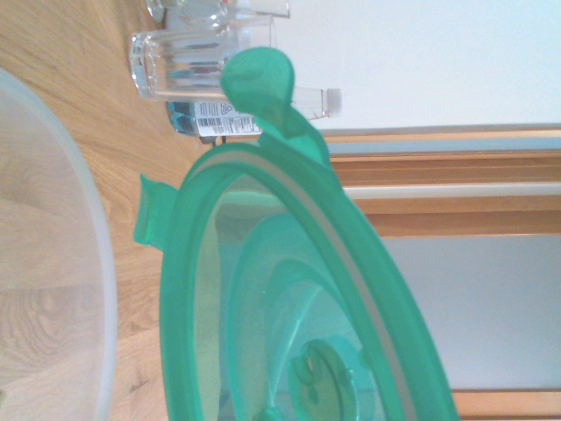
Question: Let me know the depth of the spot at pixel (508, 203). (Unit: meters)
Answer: Approx. 2.20 meters

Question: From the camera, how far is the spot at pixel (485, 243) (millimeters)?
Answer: Approx. 2243 millimeters

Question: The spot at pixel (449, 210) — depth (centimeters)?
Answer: Approx. 222 centimeters

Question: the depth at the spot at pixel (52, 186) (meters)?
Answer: Approx. 0.36 meters

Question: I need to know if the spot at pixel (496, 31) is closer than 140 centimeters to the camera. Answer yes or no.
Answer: Yes

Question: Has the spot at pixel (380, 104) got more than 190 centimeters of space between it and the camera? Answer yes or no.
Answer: No

